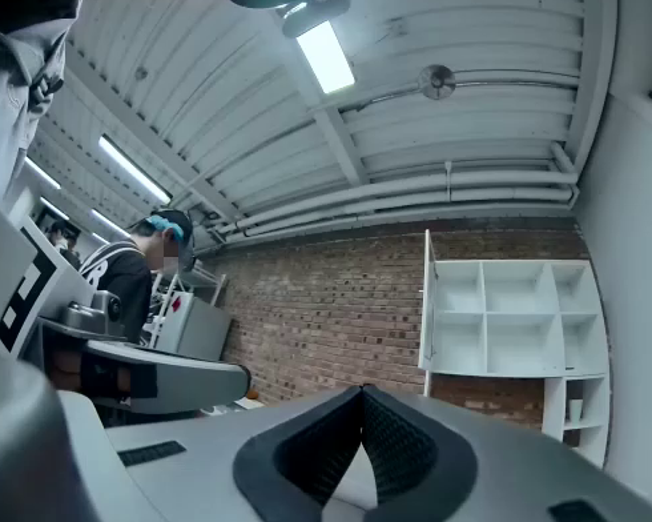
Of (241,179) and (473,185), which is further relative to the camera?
(241,179)

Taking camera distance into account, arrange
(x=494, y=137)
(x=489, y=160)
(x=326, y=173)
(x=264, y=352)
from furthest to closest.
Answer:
(x=326, y=173), (x=264, y=352), (x=489, y=160), (x=494, y=137)

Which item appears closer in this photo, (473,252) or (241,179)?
(473,252)

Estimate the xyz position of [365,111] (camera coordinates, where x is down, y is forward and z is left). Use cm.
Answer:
(-118.0, 138.4, -26.0)

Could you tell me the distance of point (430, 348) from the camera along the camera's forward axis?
0.780 m

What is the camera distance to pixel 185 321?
1723 mm

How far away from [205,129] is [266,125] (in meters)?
0.725

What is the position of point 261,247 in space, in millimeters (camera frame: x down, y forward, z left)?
(-194, 2739, 874)

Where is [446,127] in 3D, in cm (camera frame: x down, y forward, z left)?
(-107.9, 125.5, -88.2)

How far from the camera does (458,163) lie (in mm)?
1442

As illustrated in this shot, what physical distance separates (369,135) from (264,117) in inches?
36.83

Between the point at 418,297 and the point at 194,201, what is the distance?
3385 millimetres

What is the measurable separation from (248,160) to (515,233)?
2.678 meters

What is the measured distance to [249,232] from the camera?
257.4cm

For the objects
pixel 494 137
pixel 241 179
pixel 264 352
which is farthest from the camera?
pixel 241 179

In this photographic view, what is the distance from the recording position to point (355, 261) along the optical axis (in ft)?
5.932

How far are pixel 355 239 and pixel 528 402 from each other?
1.902 metres

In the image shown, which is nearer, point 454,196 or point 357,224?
point 454,196

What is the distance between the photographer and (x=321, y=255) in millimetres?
2082

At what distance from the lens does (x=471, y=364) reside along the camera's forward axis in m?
0.884

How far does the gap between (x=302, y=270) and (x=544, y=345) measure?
2069 mm

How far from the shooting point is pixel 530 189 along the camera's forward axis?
39.03 inches

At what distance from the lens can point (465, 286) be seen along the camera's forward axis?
3.714 ft
